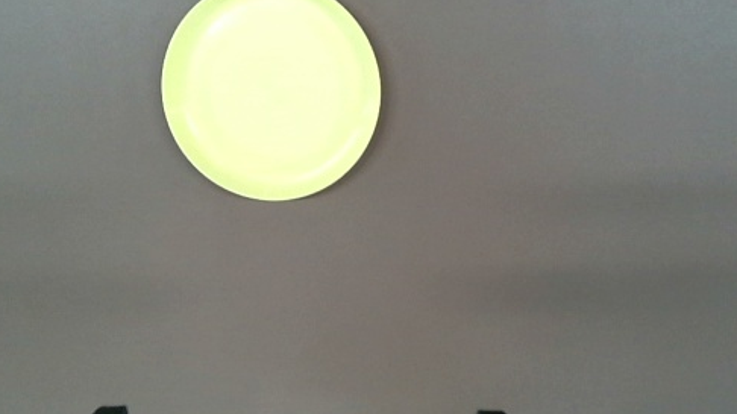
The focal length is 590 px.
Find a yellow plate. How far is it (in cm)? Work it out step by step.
Position in the image: (273, 87)
Endpoints: (161, 89), (381, 89)
Apparent span = 381 - 161 = 220 px
True span ≈ 18.6 cm
Distance from the camera = focal length * true span / apparent span = 590 * 18.6 / 220 = 49.9 cm
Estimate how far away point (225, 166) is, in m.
0.517
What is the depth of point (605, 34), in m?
0.481
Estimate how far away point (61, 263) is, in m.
0.553
